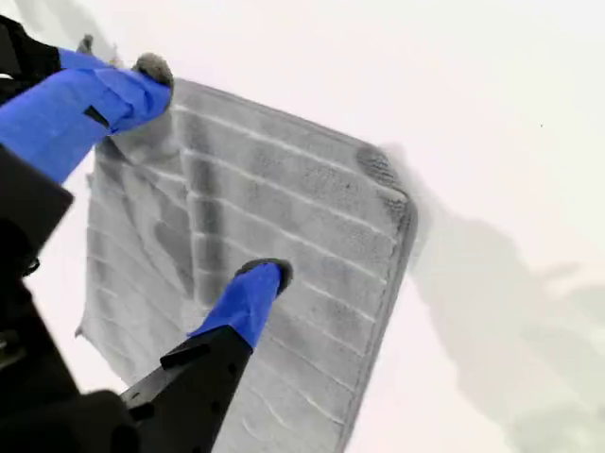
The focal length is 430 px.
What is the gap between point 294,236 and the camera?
237 millimetres

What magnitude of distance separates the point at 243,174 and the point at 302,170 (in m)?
0.041

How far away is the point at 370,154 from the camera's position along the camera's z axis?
20.0 cm

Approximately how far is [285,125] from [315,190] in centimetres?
3.7

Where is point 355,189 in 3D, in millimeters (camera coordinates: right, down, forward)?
(24, -18, 208)

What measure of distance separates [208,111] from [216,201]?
0.175 ft

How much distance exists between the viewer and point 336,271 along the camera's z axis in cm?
22.7

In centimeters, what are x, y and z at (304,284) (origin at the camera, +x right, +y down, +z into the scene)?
(-0.1, 3.3, 24.0)

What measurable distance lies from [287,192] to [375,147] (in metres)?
0.057

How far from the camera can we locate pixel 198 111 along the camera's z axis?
255 millimetres

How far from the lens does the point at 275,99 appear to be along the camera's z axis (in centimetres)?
22.7

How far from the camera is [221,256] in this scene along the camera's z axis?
0.271 metres

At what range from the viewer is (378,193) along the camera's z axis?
20.1 cm

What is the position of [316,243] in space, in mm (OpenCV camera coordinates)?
(6, 9, 230)

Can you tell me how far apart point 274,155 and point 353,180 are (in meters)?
0.049

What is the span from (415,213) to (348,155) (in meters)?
0.043

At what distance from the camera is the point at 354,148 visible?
0.666 ft

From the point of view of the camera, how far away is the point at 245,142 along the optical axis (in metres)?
0.240
